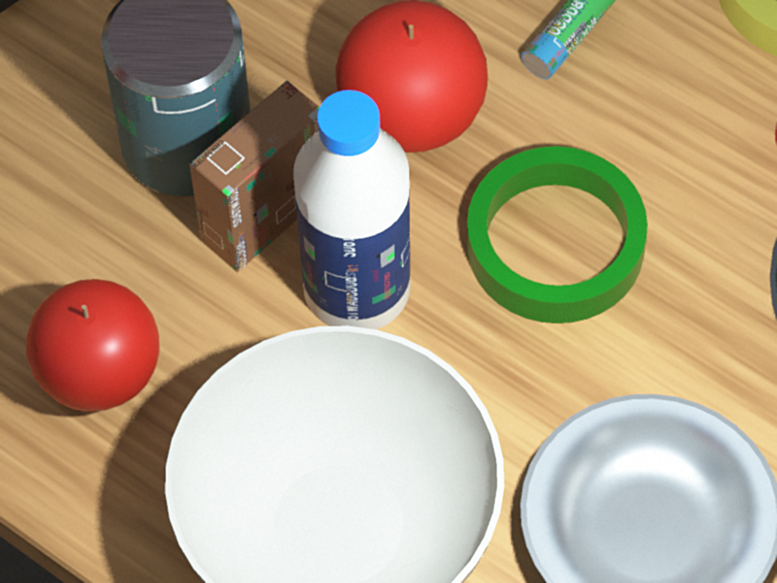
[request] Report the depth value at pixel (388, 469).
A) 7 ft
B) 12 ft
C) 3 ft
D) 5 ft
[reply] D)
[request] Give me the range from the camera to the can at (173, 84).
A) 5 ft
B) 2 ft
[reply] A)
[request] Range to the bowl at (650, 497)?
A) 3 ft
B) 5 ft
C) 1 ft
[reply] B)
